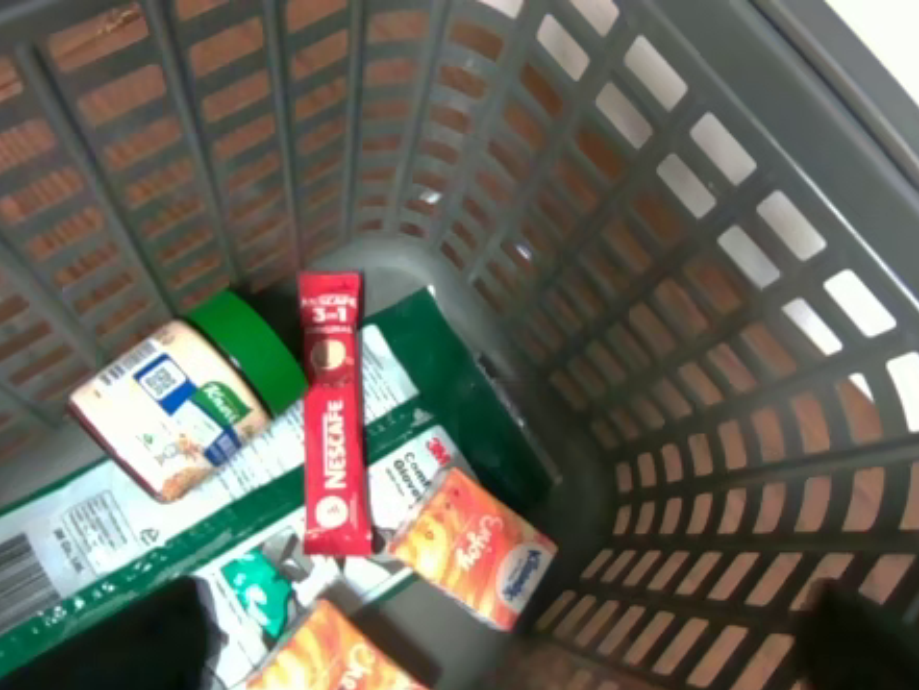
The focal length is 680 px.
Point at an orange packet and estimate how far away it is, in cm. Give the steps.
Location: (469, 545)
Edges: (446, 594), (507, 507)
Span in pixels = sqrt((507 - 446)^2 + (594 - 507)^2) = 106 px
Physical span: about 5.3 cm
Distance = focal length * physical span / span in pixels = 680 * 5.3 / 106 = 34.0 cm
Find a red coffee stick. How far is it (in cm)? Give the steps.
Location: (326, 290)
Edges: (331, 273), (338, 554)
Span in pixels = sqrt((338 - 331)^2 + (554 - 273)^2) = 281 px
Physical span: about 15.6 cm
Distance = focal length * physical span / span in pixels = 680 * 15.6 / 281 = 37.8 cm
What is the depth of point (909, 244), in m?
0.206
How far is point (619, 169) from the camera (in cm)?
26.8
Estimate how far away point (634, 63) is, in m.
0.234
